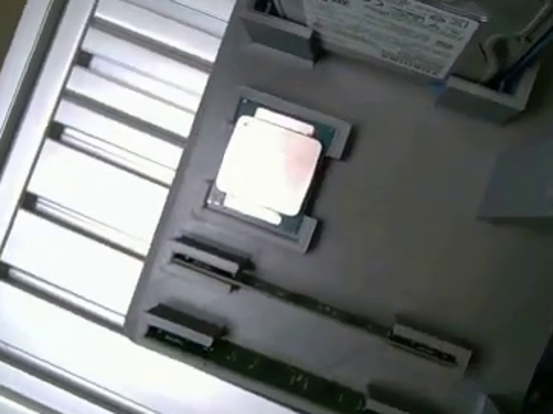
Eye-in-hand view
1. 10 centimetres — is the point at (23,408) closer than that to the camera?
No
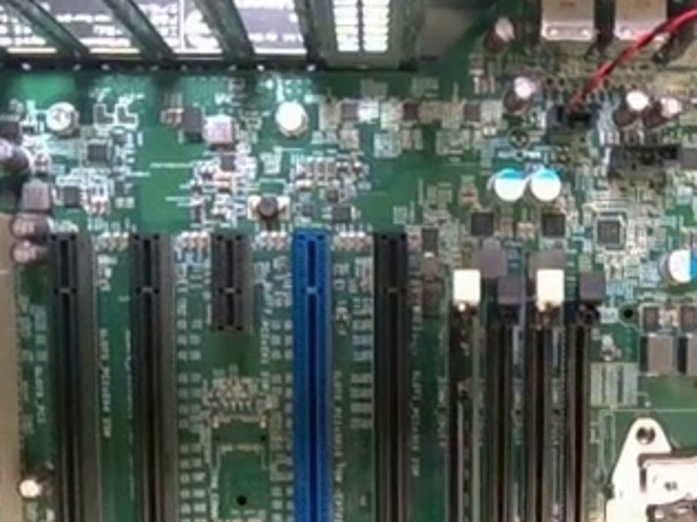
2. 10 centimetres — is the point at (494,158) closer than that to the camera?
No
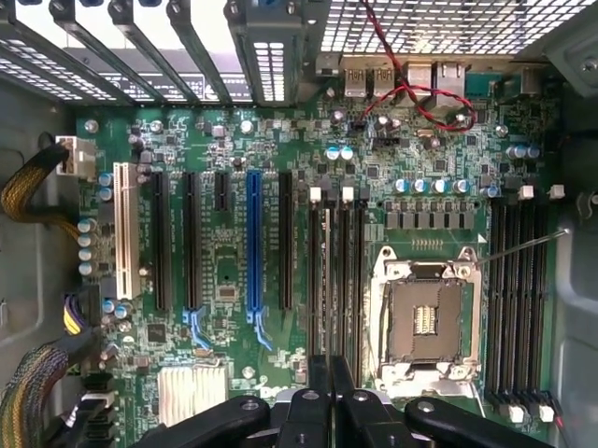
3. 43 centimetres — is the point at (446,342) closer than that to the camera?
Yes
